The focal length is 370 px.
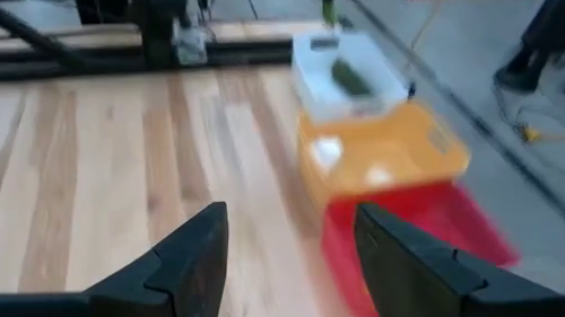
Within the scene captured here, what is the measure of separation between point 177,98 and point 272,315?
38.6cm

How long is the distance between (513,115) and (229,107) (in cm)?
212.3

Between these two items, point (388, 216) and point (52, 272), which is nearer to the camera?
point (388, 216)

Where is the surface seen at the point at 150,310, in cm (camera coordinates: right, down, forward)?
(-1.8, 2.1, 5.0)

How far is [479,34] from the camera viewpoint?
2.949 metres

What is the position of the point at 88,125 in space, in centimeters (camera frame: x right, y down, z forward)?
(-29.5, -5.0, 53.6)

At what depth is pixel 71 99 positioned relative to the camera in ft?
1.873

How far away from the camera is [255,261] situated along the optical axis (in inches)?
16.68

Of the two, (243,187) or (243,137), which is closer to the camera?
(243,187)

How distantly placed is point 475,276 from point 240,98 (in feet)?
1.932

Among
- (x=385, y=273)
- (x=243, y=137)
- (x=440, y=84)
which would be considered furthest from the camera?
(x=440, y=84)

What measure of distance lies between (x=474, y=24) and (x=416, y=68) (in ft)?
3.471

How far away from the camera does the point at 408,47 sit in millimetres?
2647

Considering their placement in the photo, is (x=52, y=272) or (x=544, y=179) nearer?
(x=52, y=272)

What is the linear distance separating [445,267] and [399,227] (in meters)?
0.020

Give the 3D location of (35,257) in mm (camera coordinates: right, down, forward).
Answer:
(-273, 110, 385)

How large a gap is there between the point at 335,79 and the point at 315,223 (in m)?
0.317

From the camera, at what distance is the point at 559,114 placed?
2.257 m

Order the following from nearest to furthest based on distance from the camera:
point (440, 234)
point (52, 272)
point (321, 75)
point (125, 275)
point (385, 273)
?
point (125, 275)
point (385, 273)
point (52, 272)
point (440, 234)
point (321, 75)

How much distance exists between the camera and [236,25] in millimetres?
790

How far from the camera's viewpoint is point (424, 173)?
0.550m

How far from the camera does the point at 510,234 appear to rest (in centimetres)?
157.3

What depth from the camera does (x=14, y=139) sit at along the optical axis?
0.497 m
